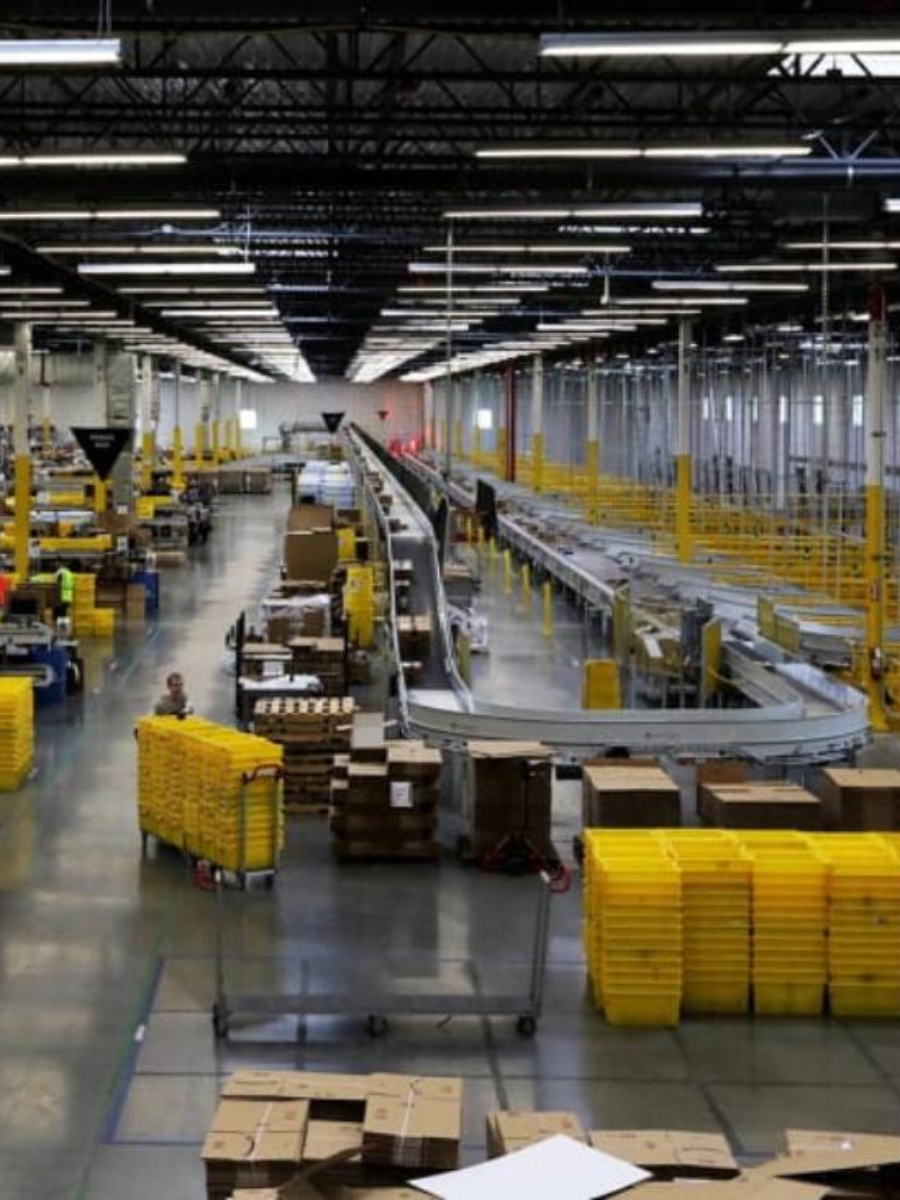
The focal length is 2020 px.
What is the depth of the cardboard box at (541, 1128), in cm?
773.0
